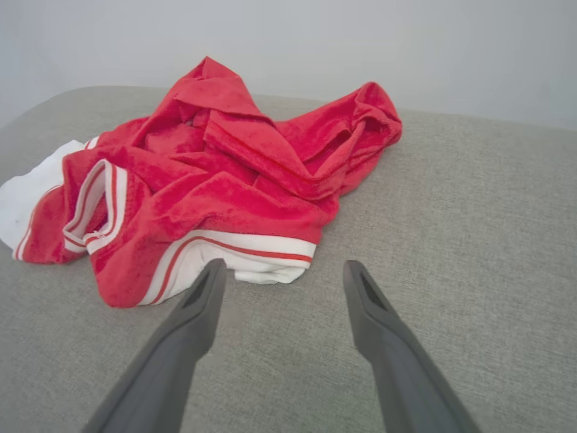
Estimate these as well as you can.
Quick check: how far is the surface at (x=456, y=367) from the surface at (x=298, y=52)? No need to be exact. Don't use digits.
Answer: fifty-three centimetres
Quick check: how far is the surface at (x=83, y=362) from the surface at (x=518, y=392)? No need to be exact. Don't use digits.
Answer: twenty-six centimetres
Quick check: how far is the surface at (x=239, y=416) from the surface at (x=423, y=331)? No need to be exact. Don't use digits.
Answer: twelve centimetres
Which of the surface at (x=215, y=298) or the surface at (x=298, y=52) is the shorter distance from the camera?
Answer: the surface at (x=215, y=298)
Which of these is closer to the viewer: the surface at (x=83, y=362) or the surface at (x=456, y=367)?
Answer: the surface at (x=456, y=367)
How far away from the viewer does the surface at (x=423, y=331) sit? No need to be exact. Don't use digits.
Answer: eighteen centimetres
